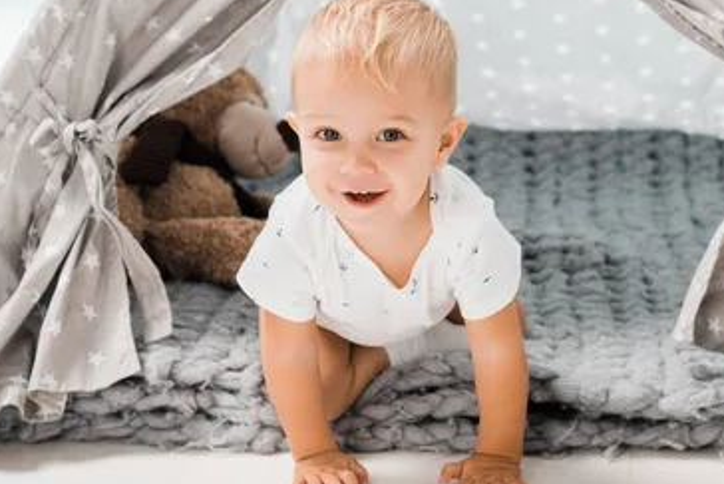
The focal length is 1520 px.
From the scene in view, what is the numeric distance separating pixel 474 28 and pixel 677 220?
53 cm

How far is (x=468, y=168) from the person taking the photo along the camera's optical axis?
271 centimetres

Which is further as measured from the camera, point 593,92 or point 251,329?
point 593,92

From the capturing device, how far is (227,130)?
7.78 ft

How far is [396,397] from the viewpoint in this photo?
1.76 m

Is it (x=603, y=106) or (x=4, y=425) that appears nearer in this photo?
(x=4, y=425)

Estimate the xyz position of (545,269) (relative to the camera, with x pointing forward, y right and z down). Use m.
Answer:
(2.22, 0.27, 0.04)

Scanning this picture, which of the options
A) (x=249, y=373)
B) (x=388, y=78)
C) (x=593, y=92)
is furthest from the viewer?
(x=593, y=92)

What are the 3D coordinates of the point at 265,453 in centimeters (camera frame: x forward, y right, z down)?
(176, -11, 24)

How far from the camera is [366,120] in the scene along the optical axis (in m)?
1.50

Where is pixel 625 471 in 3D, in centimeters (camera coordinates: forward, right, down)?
(169, 29, 25)

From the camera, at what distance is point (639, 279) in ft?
7.08

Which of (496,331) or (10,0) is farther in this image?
(10,0)

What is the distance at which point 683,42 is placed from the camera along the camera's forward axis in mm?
2671

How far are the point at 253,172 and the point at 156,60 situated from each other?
1.99 feet

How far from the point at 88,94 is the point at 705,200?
3.82 feet

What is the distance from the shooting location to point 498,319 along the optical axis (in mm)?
1644

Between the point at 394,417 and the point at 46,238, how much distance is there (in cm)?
47

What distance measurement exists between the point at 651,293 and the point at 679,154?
25.6 inches

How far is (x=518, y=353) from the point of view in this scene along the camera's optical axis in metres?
1.65

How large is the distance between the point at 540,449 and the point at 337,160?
44cm

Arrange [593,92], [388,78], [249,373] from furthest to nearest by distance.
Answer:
[593,92] → [249,373] → [388,78]

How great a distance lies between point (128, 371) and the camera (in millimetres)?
1775
